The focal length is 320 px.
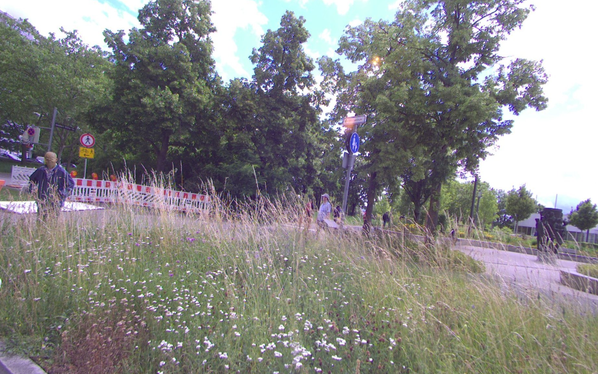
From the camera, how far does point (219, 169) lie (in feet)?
59.3

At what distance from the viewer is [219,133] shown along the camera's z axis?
18.1 m

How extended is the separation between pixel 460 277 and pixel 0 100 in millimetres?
38988

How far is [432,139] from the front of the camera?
1128 centimetres

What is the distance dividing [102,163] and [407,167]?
54.3ft

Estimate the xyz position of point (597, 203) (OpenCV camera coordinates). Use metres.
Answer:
(28.82, 1.54, 30.68)

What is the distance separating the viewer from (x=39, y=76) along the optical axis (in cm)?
2855

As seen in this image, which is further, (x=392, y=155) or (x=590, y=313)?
(x=392, y=155)

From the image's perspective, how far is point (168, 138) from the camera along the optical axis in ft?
61.8

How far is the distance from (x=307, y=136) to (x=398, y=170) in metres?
7.25

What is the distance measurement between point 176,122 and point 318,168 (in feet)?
24.0

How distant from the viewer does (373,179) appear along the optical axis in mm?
16449

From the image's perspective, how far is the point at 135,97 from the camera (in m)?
15.8

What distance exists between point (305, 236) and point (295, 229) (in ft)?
0.71

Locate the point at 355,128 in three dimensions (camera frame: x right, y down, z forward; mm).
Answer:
(1173, -1176, 6722)

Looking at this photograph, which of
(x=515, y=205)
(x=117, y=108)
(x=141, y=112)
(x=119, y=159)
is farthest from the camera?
(x=515, y=205)

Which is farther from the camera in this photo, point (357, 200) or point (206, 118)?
point (357, 200)

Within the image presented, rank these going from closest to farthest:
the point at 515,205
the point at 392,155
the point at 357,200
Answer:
the point at 392,155
the point at 515,205
the point at 357,200

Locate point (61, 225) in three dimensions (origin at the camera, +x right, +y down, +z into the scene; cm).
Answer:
(-350, 55, 476)

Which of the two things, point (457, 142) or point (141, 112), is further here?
point (141, 112)

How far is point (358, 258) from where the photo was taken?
560 centimetres

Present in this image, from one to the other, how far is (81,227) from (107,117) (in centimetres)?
1317

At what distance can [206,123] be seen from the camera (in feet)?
57.1
